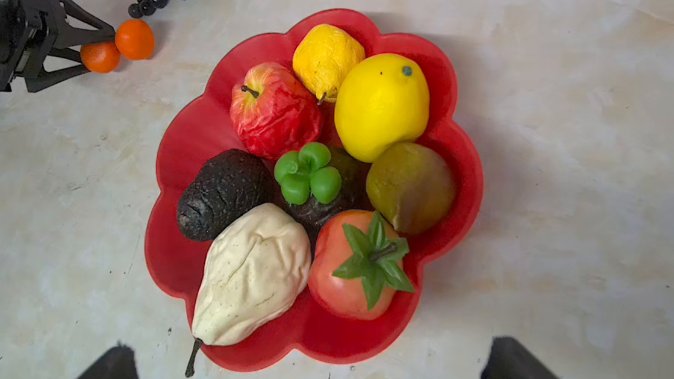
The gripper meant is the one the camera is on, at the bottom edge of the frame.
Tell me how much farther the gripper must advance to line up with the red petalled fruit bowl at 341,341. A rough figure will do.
The red petalled fruit bowl at 341,341: 10 centimetres.

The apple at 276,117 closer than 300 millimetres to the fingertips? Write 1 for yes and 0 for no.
1

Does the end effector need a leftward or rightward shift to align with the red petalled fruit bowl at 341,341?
From what I can see, right.

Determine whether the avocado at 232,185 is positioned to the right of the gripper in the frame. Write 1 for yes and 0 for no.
0

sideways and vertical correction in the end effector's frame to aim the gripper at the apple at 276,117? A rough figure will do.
The in-plane displacement from the gripper axis to the apple at 276,117 amounts to 3 centimetres to the left and 4 centimetres down.

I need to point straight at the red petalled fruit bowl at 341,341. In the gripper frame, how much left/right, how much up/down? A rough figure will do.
Shift 2 centimetres to the right and 12 centimetres down.

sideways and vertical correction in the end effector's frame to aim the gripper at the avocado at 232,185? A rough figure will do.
To center the avocado at 232,185 on the tool axis, the gripper moves 6 centimetres to the left and 7 centimetres down.

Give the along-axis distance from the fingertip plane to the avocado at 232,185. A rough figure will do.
Approx. 18 centimetres.

